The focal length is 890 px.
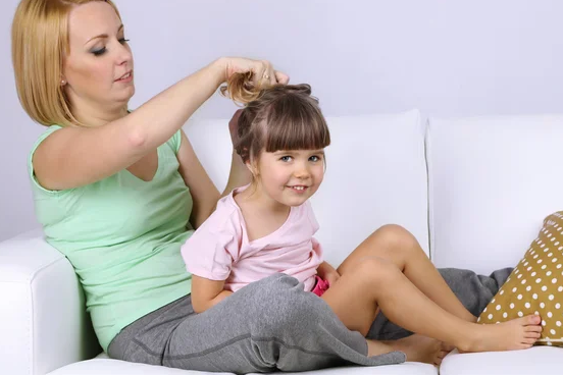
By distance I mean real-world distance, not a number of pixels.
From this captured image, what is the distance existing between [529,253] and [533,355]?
0.33m

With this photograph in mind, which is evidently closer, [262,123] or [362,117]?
[262,123]

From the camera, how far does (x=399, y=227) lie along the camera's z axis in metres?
2.01

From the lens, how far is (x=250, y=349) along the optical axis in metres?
1.61

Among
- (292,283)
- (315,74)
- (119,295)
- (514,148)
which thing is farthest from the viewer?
(315,74)

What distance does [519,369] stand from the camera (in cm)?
166

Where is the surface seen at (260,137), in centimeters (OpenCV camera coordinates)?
(-4, -10, 183)

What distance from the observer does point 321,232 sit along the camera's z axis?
89.0 inches

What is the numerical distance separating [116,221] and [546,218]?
1.03 meters

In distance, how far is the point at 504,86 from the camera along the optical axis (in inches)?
123

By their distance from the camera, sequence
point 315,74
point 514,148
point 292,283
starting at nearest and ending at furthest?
1. point 292,283
2. point 514,148
3. point 315,74

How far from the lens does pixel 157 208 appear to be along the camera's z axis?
2.04 m

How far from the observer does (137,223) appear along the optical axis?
1991 mm

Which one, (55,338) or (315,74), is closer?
(55,338)

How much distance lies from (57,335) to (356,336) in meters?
0.61

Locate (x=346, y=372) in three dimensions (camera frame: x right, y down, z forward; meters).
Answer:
(0.12, 0.34, 1.65)

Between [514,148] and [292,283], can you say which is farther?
[514,148]

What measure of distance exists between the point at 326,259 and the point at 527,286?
1.73 ft

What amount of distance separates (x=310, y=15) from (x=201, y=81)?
4.70ft

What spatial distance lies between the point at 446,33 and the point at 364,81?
1.08 feet

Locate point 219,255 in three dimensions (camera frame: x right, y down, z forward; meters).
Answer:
(-0.12, 0.14, 1.80)

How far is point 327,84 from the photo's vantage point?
3.16 m

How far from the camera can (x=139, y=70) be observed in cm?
325
